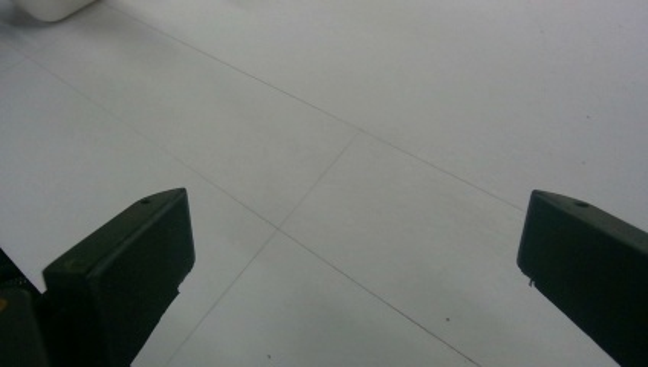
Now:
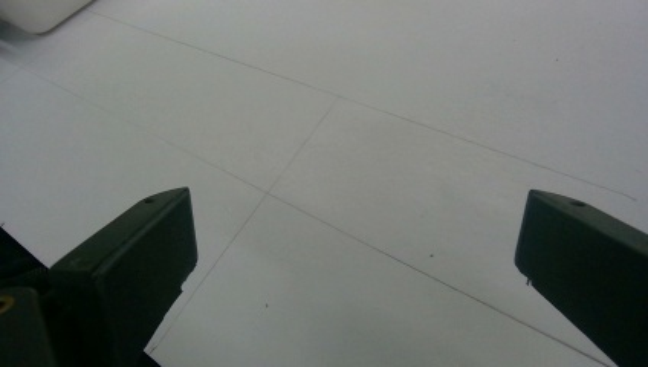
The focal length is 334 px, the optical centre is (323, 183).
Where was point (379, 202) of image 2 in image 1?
[396, 253]
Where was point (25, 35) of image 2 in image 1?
[34, 22]
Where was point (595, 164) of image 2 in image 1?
hidden
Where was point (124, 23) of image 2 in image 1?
[140, 21]
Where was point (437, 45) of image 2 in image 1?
[466, 86]
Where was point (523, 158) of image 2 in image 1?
hidden
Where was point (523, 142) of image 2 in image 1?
hidden
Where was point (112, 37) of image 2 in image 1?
[126, 35]
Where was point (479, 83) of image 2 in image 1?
[507, 133]
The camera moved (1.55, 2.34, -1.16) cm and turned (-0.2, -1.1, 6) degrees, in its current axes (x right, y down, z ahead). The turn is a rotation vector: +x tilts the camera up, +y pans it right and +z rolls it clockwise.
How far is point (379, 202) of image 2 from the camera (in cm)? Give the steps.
Same point in image 1: (396, 253)
Lens distortion: small
Without the rotation = (396, 253) rotated by (0.2, 1.1, -6) degrees = (410, 244)
Shift in y = 244 − 202 = 42 px
Pixels from centre = 244 − 183 = 61 px
Depth = (focal length × move down − pixels from centre × move ahead) ÷ shift = (334 × 2.34 − 61 × (-1.16)) ÷ 42 = (781.56 − (-70.76)) ÷ 42 = 852.32 ÷ 42 = 20.3 cm
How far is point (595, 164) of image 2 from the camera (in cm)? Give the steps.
Same point in image 1: hidden, so can't triangulate
Depth by eye ≈ 19.7 cm
